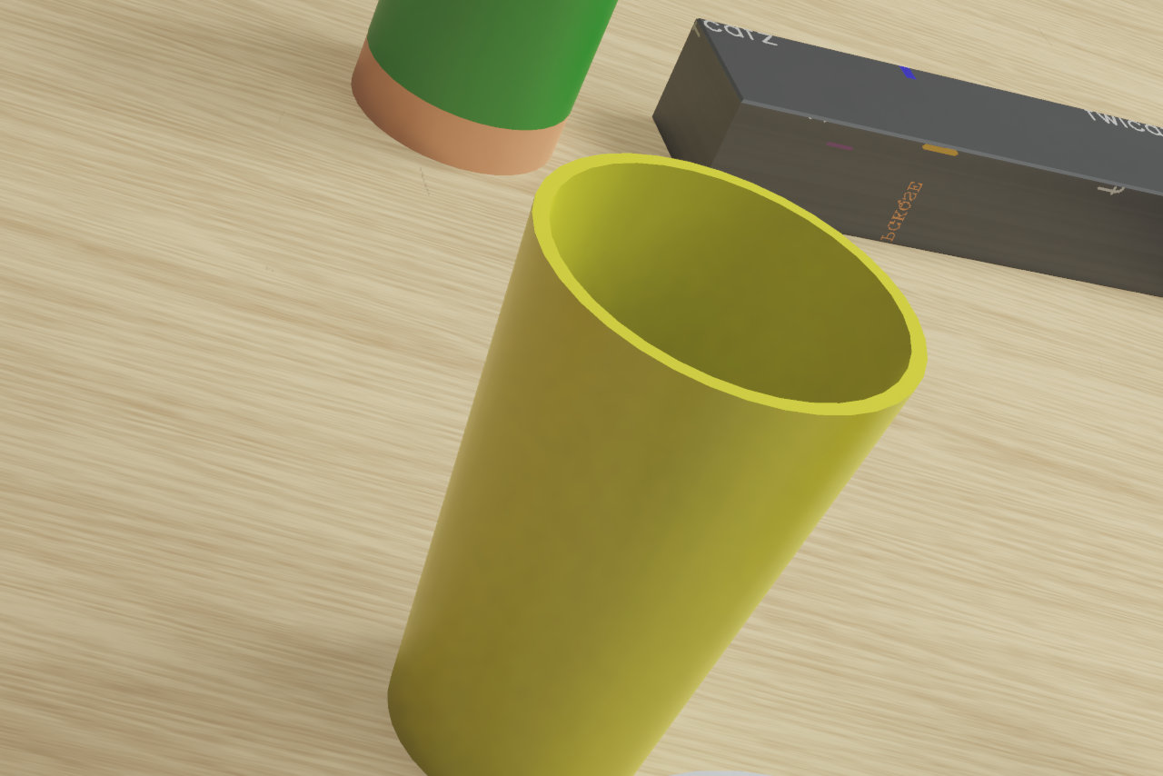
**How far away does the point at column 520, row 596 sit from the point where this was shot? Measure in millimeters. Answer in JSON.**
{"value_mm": 379}

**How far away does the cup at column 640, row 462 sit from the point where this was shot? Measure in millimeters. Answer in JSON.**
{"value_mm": 353}

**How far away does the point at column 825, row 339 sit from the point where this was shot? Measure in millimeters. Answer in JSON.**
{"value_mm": 400}

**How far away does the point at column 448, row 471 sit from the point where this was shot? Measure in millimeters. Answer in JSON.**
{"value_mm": 488}

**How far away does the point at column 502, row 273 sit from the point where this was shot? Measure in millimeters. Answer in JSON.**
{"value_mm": 563}

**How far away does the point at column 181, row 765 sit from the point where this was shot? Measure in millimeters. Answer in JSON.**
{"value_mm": 391}

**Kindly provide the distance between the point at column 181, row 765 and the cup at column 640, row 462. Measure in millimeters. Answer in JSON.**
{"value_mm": 105}

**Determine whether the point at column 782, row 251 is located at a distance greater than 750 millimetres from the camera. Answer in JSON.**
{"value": false}

